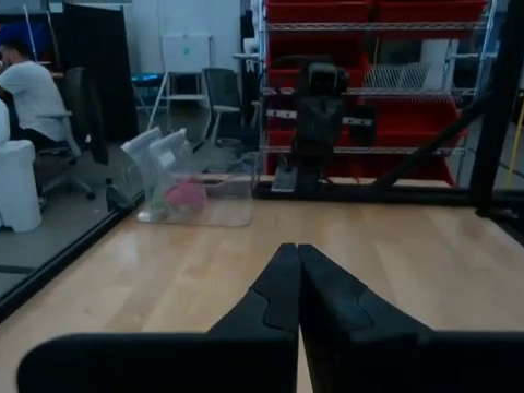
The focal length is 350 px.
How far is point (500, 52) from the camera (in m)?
0.642
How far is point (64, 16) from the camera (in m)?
3.895
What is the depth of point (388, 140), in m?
2.022
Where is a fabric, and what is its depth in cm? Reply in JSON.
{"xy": [26, 81], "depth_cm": 238.5}
